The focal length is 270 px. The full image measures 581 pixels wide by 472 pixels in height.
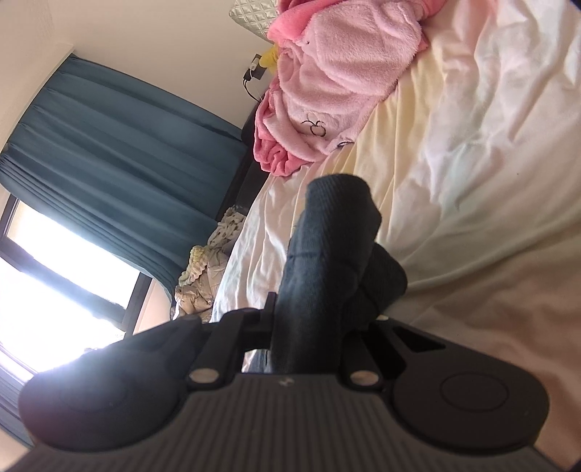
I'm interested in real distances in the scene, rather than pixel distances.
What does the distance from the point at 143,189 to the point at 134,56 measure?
96.0cm

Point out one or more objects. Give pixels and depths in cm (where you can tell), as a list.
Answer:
- pink fleece garment (345, 69): 33.5 cm
- jeans (327, 247)
- bed (472, 163): 17.1 cm

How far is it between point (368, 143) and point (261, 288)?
30.0cm

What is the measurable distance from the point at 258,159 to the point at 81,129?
167.7 centimetres

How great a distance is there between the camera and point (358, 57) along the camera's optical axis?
12.35 inches

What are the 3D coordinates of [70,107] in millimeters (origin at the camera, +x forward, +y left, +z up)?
(1359, 1575, 928)

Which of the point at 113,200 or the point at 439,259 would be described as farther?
the point at 113,200

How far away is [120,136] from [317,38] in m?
1.730

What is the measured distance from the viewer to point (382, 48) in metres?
0.285

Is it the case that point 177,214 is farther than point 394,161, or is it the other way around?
point 177,214

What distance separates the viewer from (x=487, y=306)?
12.8 cm

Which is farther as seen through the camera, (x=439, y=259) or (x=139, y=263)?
(x=139, y=263)

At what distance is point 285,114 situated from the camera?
52.4 cm

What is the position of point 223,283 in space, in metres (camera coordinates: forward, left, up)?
(0.645, 0.149, -0.122)

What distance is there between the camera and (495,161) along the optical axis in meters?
0.147

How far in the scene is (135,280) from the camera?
5.473 ft

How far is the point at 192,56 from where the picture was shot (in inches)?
50.11

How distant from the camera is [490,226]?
14.4 cm
